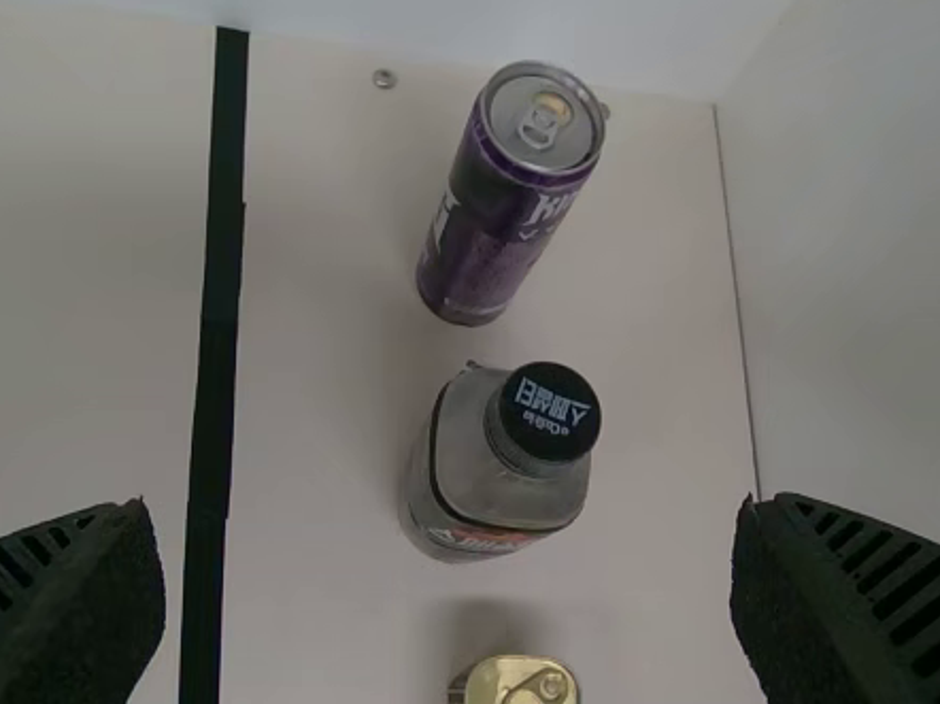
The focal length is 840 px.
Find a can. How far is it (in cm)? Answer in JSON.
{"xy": [532, 143], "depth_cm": 34.3}
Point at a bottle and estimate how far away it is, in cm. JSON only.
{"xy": [498, 468], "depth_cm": 31.3}
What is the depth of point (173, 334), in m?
0.433
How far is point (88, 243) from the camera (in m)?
0.434
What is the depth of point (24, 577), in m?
0.094
